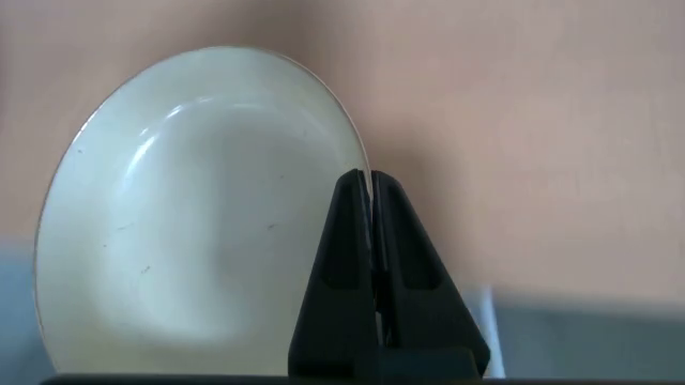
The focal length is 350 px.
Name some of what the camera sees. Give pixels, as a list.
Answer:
- small bowl (203, 203)

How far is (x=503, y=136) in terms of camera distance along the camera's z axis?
16.7 centimetres

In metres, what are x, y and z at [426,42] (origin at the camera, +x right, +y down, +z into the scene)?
(0.045, -0.079, 0.184)

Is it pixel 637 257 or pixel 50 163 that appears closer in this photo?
pixel 637 257

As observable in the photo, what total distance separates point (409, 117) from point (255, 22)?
0.108 meters

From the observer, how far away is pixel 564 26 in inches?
6.91

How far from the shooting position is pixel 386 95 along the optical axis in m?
0.180

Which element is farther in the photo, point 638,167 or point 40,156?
point 40,156

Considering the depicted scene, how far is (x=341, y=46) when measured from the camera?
0.623 ft

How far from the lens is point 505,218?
0.158 metres

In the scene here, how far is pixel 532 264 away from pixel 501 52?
0.106 meters

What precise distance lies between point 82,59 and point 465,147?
0.237 m

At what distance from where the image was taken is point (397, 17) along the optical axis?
0.190m

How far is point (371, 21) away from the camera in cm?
19.1

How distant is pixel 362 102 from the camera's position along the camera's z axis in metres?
0.181

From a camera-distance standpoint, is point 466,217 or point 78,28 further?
point 78,28

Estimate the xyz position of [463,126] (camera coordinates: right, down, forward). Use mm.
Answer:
(60, -32, 171)

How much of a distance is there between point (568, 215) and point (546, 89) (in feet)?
0.205
